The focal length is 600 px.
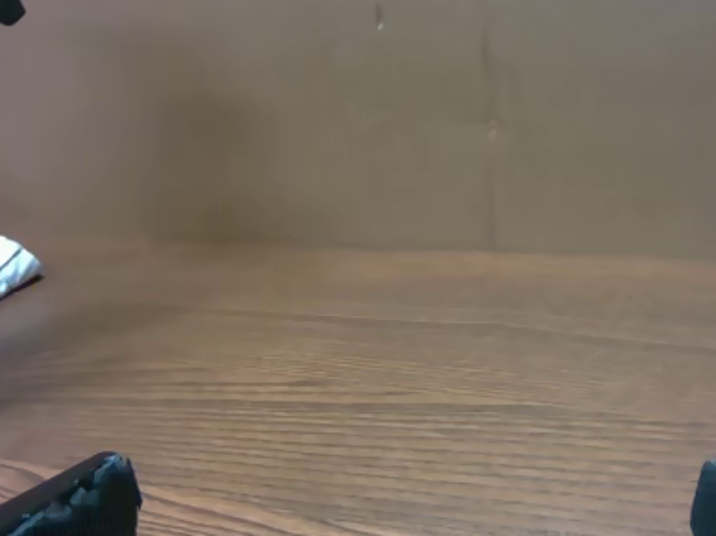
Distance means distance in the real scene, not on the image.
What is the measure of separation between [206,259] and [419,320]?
29.8cm

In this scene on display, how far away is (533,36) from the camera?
1.724ft

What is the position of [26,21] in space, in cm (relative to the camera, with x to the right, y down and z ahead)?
(-37.3, -28.0, 71.2)

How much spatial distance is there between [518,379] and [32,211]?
2.353ft

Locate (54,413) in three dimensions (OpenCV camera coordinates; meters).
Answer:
(-0.223, 0.107, 0.465)

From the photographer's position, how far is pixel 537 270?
0.582m

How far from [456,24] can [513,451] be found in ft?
1.261

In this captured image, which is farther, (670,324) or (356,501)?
(670,324)

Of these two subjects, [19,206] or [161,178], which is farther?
[19,206]

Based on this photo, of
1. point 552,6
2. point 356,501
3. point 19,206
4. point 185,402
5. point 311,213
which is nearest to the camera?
point 356,501

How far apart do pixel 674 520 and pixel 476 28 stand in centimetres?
43.1

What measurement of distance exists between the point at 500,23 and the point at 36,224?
67.7 cm

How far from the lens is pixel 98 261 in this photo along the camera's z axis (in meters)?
0.741

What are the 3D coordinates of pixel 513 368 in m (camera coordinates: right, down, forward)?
(0.116, 0.075, 0.439)

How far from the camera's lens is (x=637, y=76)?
50.9 cm

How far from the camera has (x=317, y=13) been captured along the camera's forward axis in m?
0.587

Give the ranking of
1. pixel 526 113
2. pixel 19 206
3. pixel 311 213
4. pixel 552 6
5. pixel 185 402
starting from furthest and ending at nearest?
1. pixel 19 206
2. pixel 311 213
3. pixel 526 113
4. pixel 552 6
5. pixel 185 402

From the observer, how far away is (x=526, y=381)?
42.3cm

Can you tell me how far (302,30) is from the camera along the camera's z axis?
0.600 m

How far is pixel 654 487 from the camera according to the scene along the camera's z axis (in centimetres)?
31.9

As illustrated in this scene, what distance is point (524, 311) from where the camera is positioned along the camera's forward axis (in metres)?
0.513

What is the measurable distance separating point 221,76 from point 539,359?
446mm

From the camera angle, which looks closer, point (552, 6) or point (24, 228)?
point (552, 6)
